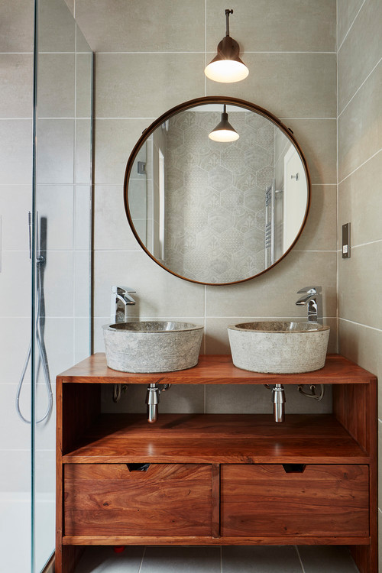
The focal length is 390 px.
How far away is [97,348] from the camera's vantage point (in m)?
1.82

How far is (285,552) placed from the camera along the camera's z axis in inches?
62.4

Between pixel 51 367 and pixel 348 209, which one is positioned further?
pixel 348 209

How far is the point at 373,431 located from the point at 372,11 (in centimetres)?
146

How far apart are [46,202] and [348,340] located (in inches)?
51.6

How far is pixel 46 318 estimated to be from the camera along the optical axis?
1347 millimetres

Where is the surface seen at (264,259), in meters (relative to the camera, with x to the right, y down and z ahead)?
(0.33, -0.12, 1.77)

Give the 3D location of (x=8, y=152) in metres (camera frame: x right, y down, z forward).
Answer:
(-0.78, -0.58, 1.67)

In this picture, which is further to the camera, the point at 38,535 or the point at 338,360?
the point at 338,360

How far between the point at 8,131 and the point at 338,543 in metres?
2.06

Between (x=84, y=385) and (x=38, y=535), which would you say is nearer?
(x=38, y=535)

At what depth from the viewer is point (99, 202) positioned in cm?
181

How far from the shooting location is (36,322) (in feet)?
4.19

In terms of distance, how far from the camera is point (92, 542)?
1.35m

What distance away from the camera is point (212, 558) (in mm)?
1549

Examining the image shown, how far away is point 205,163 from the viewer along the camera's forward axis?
5.84ft

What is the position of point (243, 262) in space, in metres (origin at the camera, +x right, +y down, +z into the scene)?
(0.24, -0.11, 1.78)

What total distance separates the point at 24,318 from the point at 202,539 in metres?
1.08

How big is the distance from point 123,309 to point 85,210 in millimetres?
471

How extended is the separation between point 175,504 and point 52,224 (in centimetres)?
108

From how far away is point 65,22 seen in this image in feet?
5.00
